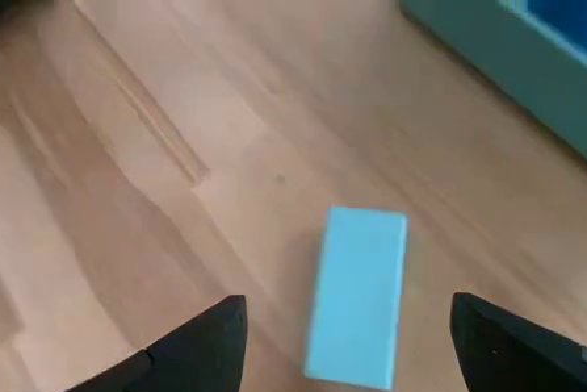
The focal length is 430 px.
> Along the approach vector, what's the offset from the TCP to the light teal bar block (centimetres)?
3.5 centimetres along the approach axis.
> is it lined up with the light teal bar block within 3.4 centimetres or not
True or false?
true
